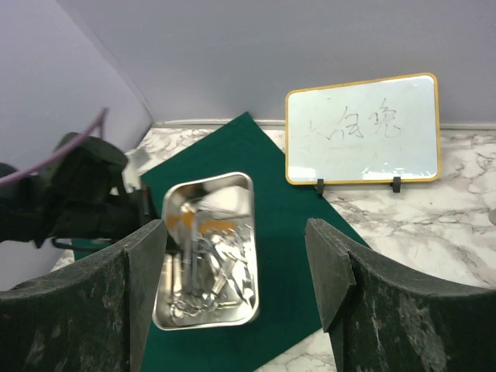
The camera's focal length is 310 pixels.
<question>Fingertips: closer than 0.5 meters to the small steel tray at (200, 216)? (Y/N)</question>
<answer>Y</answer>
